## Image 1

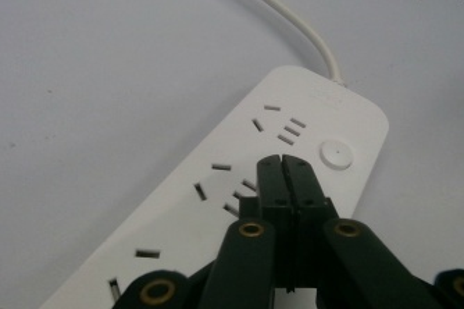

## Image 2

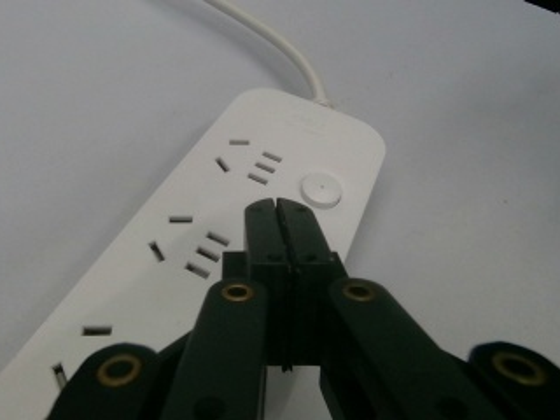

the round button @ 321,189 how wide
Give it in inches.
0.5 inches.

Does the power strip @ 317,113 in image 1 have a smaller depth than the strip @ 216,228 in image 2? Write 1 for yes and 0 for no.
0

